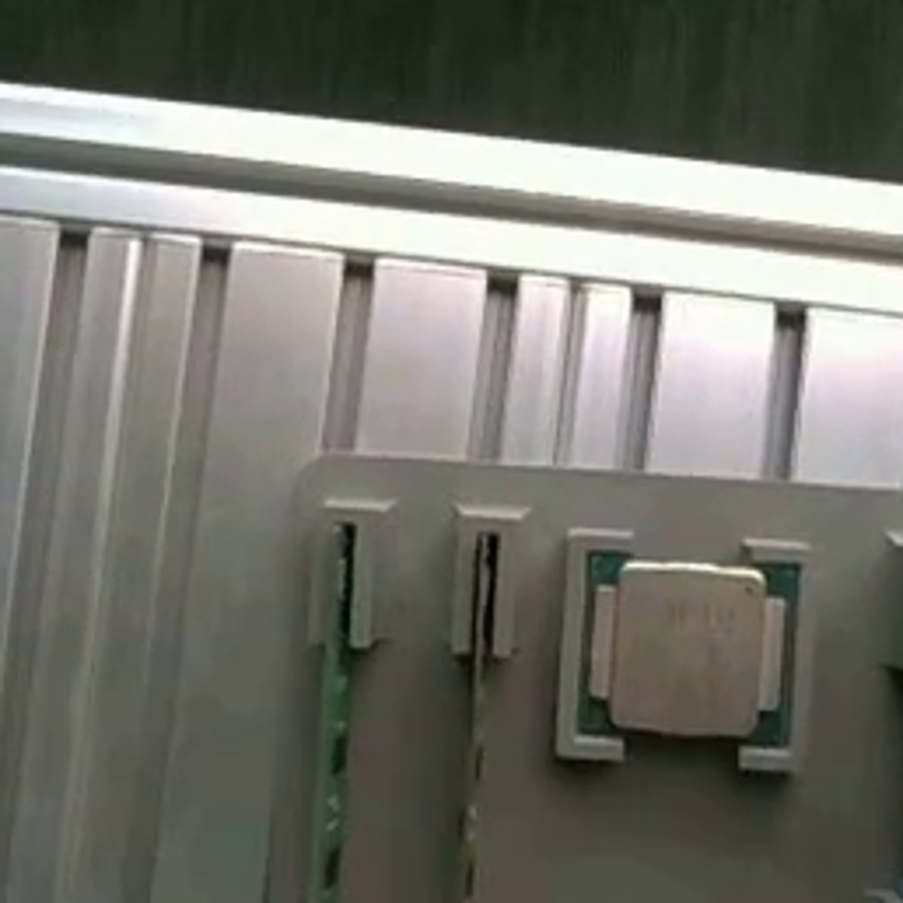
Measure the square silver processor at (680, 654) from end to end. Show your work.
True size ≈ 4.4 cm
Endpoints: (680, 565), (680, 736)
Size in pixels = 736 - 565 = 171 px
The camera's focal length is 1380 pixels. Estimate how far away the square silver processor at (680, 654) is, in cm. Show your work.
Depth = focal length × true size / size in pixels = 1380 × 4.4 / 171 = 35.5 cm
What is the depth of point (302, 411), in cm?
37.6
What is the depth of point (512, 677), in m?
0.366
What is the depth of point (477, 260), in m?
0.379
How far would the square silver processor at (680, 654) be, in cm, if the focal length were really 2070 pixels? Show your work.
Depth = focal length × true size / size in pixels = 2070 × 4.4 / 171 = 53.3 cm
